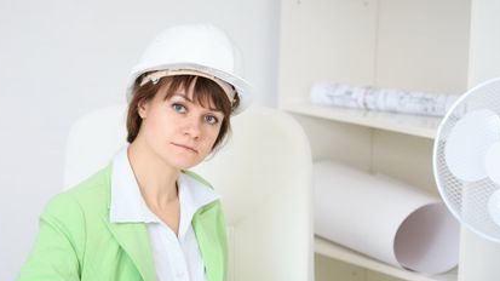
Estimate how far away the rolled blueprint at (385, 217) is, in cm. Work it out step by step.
Endpoints: (313, 194), (459, 246)
Actual size ≈ 40.2 cm
Size in pixels = sqrt((459 - 313)^2 + (246 - 194)^2) = 155 px
Focal length ≈ 1620 px
Depth = focal length * actual size / size in pixels = 1620 * 40.2 / 155 = 420.2 cm
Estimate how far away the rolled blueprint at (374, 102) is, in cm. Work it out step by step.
Endpoints: (309, 92), (450, 106)
Actual size ≈ 37.6 cm
Size in pixels = sqrt((450 - 309)^2 + (106 - 92)^2) = 142 px
Depth = focal length * actual size / size in pixels = 1620 * 37.6 / 142 = 429.0 cm
